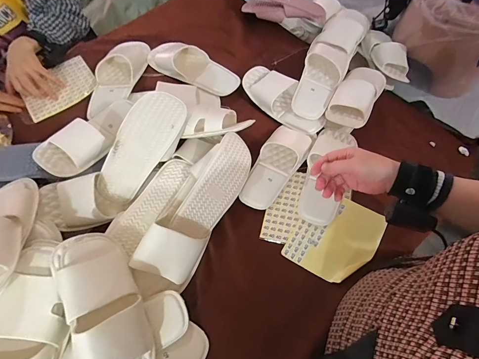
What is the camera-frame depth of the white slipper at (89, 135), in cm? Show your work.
Edges: (41, 168), (132, 104)
Real size across the view ≈ 23.5 cm
Size in pixels = √((132 − 41)² + (168 − 104)²) = 111 px
Focal length ≈ 300 px
Distance = focal length × real size / size in pixels = 300 × 23.5 / 111 = 63.5 cm
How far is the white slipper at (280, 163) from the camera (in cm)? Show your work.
Edges: (301, 131), (245, 205)
Real size across the view ≈ 19.7 cm
Size in pixels = √((301 − 245)² + (205 − 131)²) = 93 px
Distance = focal length × real size / size in pixels = 300 × 19.7 / 93 = 63.5 cm
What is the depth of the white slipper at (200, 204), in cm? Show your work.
Edges: (238, 134), (156, 275)
Real size across the view ≈ 30.9 cm
Size in pixels = √((238 − 156)² + (275 − 134)²) = 163 px
Distance = focal length × real size / size in pixels = 300 × 30.9 / 163 = 56.9 cm
